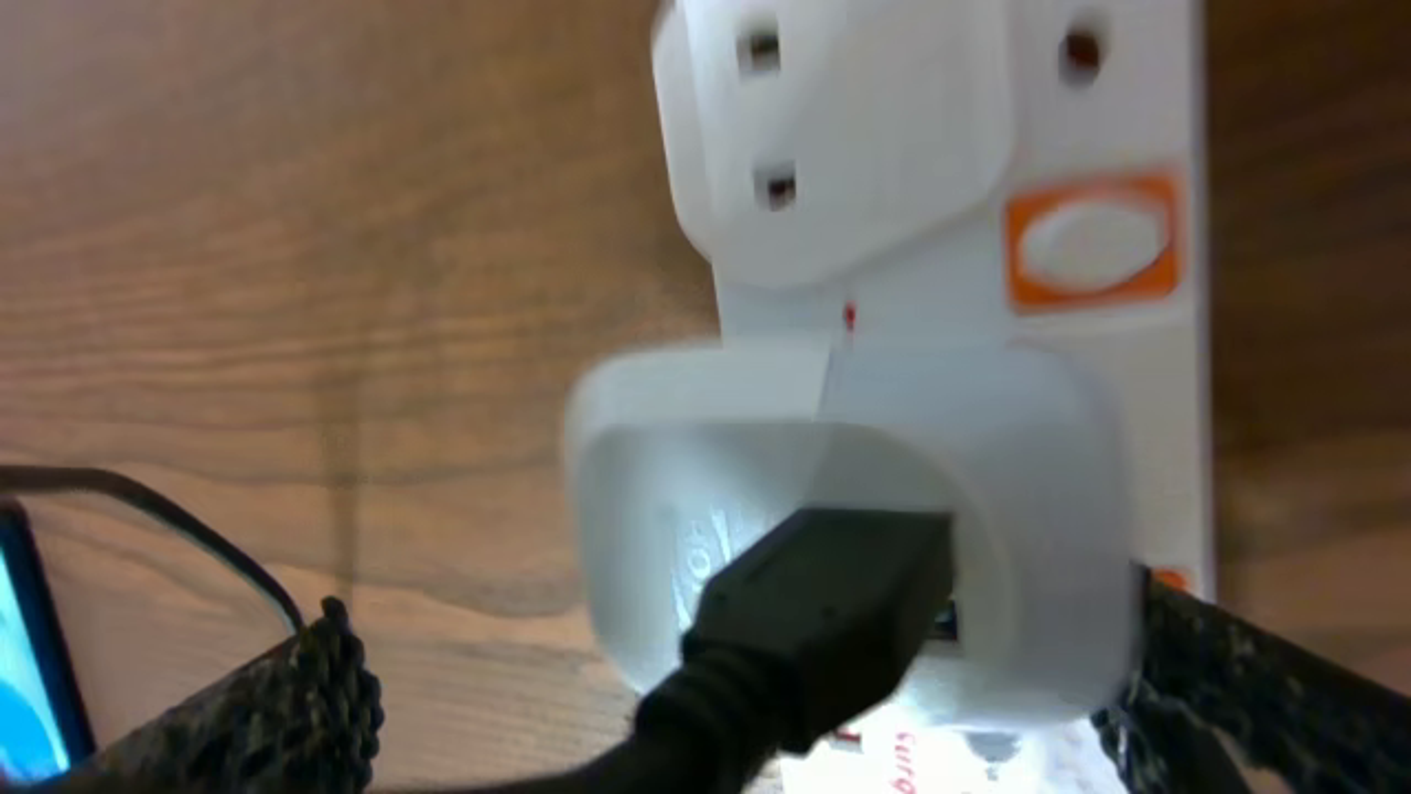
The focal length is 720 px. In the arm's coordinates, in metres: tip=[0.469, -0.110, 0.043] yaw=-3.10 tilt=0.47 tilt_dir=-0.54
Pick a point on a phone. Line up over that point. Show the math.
Phone: pixel (47, 735)
Where the gripper would land: (697, 656)
Gap right in the image ≈ -0.315 m
Gap up in the image ≈ -0.141 m
Image right, in the arm's axes = (cos(yaw), sin(yaw)) = (cos(-3.10), sin(-3.10)) = (-0.999, -0.042)
Image up, in the arm's axes = (-sin(yaw), cos(yaw)) = (0.042, -0.999)
Move = gap right × image right + gap up × image up = -0.315 × (-0.999, -0.042) + (-0.141) × (0.042, -0.999) = (0.309, 0.154) m
Goal = tip + move = (0.469, -0.110) + (0.309, 0.154) = (0.778, 0.044) m
Distance to move = √(0.309² + 0.154²) = 0.345 m
Lined up before the move (within 0.02 m)? 0.345 ≥ 0.02, so no
